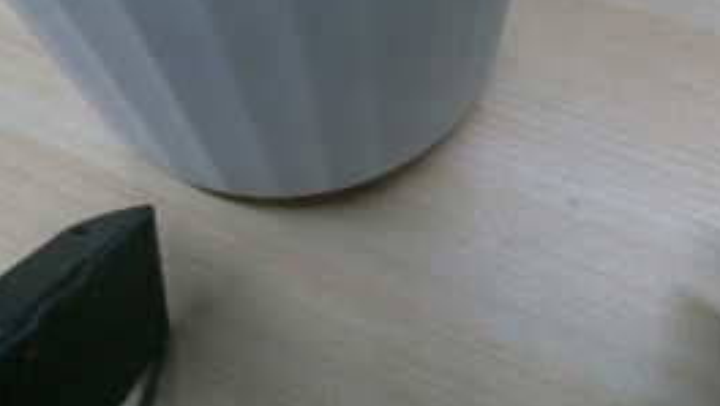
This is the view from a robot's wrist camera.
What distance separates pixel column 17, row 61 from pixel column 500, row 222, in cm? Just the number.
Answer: 10.8
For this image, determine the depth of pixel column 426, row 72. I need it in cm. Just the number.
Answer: 8.5
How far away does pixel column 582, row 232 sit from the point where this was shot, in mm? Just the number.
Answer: 105
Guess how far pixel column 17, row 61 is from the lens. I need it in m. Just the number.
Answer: 0.132
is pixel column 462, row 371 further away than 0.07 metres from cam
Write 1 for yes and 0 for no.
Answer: 1
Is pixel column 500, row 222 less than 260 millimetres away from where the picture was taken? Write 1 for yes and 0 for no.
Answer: 1
